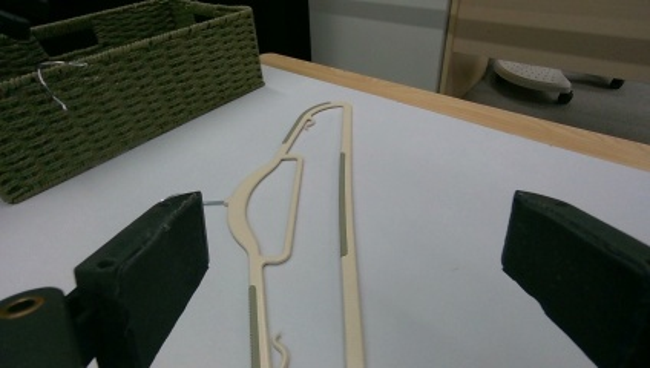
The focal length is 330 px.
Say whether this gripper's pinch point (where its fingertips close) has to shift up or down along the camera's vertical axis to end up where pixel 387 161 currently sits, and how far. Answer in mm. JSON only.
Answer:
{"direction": "up", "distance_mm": 31}

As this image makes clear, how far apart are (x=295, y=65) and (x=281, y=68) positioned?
1.16 inches

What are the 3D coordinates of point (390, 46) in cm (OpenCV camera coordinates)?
(31.0, -64.5, 156.5)

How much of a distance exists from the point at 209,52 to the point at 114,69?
12.6 centimetres

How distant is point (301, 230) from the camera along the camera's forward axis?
0.306 meters

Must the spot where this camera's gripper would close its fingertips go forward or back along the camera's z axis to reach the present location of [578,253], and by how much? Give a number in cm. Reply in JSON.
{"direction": "back", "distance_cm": 4.1}

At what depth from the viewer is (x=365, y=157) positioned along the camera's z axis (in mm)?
385

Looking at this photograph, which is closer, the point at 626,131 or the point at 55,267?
the point at 55,267

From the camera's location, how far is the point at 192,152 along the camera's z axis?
1.382ft

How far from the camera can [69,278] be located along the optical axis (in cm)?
28.4

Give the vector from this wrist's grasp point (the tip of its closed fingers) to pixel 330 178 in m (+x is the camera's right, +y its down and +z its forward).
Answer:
(-0.002, -0.012, 0.248)

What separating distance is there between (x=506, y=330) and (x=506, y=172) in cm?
17.8

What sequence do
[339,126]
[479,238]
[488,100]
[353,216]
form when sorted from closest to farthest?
1. [479,238]
2. [353,216]
3. [339,126]
4. [488,100]

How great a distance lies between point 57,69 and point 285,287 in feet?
1.107

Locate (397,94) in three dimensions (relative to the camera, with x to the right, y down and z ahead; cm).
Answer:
(12.1, -14.7, 54.8)

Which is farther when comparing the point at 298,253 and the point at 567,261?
the point at 298,253

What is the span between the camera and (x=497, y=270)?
25.8cm

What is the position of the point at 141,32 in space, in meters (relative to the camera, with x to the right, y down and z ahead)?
(-0.342, -0.282, 0.619)

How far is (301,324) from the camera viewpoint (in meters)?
0.237

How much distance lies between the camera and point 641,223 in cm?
28.1

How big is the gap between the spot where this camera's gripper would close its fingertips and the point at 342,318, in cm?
15.5

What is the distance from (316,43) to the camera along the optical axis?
5.924 ft

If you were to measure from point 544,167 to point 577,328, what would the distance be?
0.327 m

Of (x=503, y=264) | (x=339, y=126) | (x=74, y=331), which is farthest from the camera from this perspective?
(x=339, y=126)

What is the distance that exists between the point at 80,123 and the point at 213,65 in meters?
0.187

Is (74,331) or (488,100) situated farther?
(488,100)

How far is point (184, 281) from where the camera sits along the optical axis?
8.0 cm
